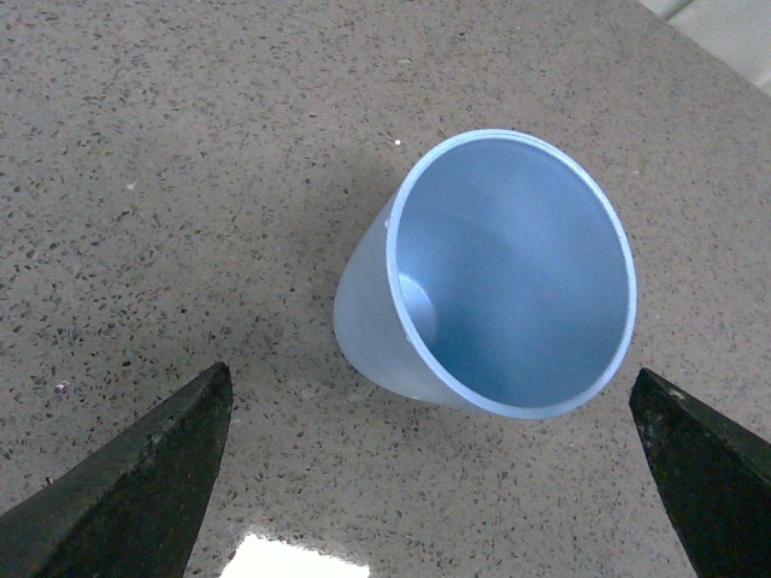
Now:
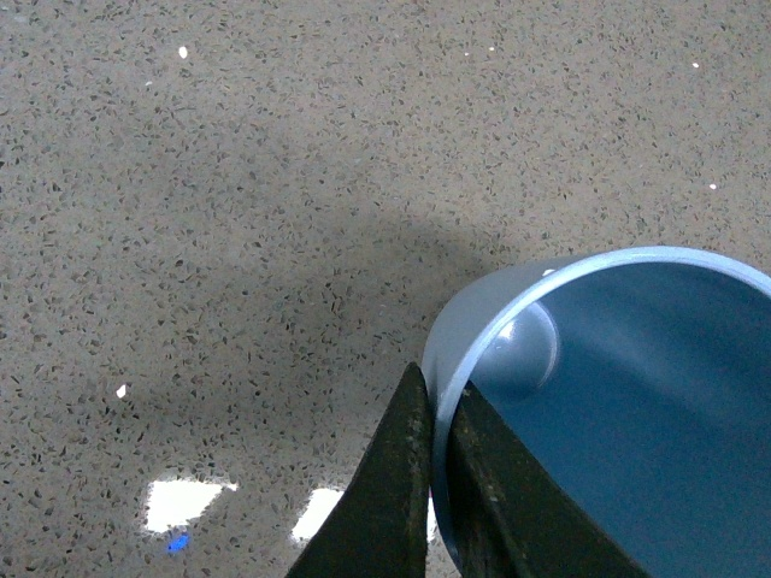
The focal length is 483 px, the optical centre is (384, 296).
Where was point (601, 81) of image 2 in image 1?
[705, 215]
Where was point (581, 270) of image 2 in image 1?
moved
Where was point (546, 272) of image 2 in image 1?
moved
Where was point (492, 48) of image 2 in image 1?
[638, 172]
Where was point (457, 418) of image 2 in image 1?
on the gripper
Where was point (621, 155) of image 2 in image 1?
[713, 272]
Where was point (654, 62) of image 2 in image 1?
[740, 210]
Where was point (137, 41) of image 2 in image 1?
[416, 103]
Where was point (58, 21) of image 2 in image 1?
[368, 76]
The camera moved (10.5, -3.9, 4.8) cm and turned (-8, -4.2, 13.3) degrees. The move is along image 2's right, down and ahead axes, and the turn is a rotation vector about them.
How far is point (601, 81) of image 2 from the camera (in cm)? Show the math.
Match in image 1: (705, 215)
Lens distortion: small
With the camera's turn undone = (705, 215) rotated by (8, 4.2, -13.3) degrees = (736, 53)
Disparity in x = 736 - 601 = 135 px
Pixels from centre = 736 - 384 = 352 px
Depth = (focal length * move right - pixels from centre * move ahead) / disparity = (483 * 10.5 - 352 * 4.8) / 135 = (5071.5 - 1689.6) / 135 = 3381.9 / 135 = 25.1 cm
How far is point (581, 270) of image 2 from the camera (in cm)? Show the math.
Match in image 1: it moved, so can't triangulate
Depth by eye ≈ 7.9 cm
